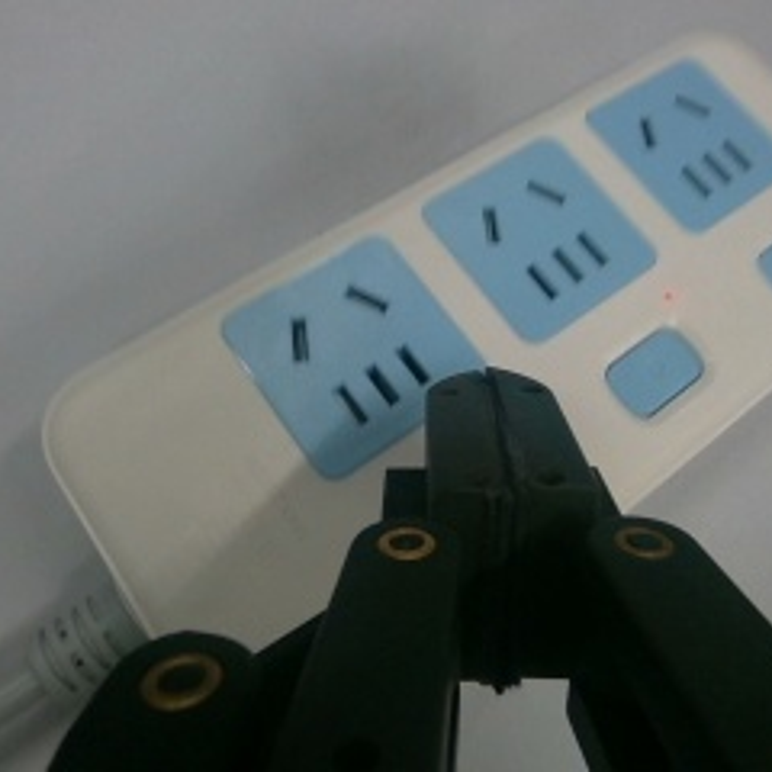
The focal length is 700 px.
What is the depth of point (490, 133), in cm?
17.6
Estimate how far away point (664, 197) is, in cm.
13.8
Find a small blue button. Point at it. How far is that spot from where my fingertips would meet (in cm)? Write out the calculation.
Where the fingertips would meet: pixel (477, 432), depth ≈ 11.4 cm
Small blue button: pixel (657, 368), depth ≈ 12.5 cm
Forward = object depth − fingertip depth = 12.5 − 11.4 = 1.1 cm
Right of the fingertips ≈ 3.3 cm
Down from the fingertips ≈ -1.1 cm
Total distance = √(forward² + right² + down²) = √(1.1² + 3.3² + (-1.1)²) = 3.6 cm
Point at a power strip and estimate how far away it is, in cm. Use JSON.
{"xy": [641, 252], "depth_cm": 13.3}
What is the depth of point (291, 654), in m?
0.066
